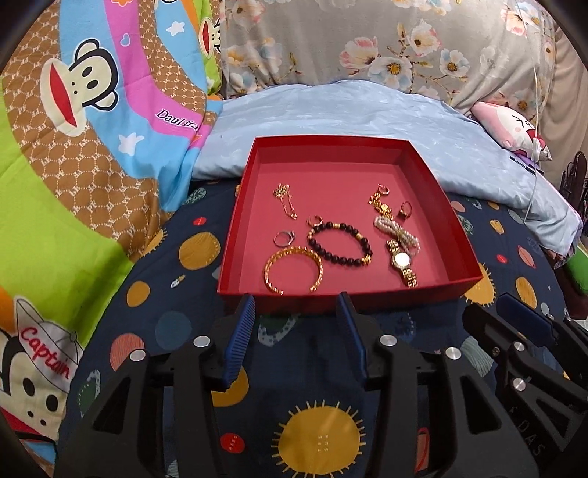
* **the light blue blanket at (349, 114) behind point (418, 327) (depth):** 16 inches
* **point (436, 149) behind point (416, 211) (depth):** 6 inches
* **point (362, 186) behind the gold watch at (402, 263) (depth):** 3 inches
* **the red tray at (430, 184) behind point (351, 382) (depth):** 4 inches
* **which farther point (338, 258) or point (249, 395):** Point (338, 258)
* **est. distance the gold watch at (402, 263) to the light blue blanket at (349, 114):** 21 inches
